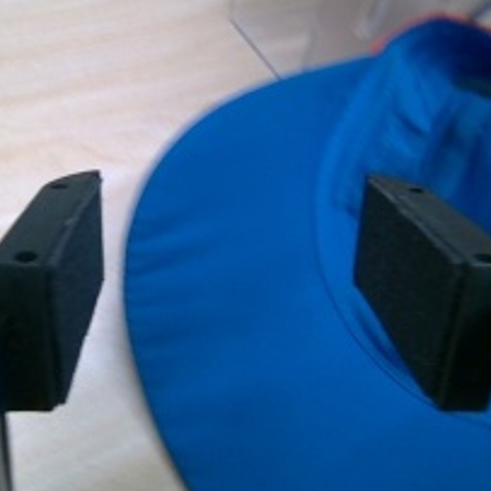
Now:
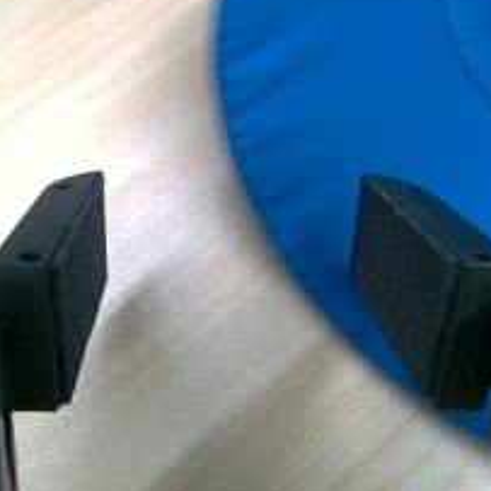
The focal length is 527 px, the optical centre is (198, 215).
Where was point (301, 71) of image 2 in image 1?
hidden
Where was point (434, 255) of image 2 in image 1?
on the gripper
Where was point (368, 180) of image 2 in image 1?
on the gripper
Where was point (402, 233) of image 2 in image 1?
on the gripper
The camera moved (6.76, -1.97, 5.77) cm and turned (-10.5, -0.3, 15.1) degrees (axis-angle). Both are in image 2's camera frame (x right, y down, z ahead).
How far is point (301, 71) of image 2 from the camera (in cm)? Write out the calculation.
In image 1: hidden, so can't triangulate
Estimated depth ≈ 11.4 cm
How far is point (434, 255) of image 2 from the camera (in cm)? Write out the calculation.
In image 1: it moves with the camera, so can't triangulate
Estimated depth ≈ 7.5 cm
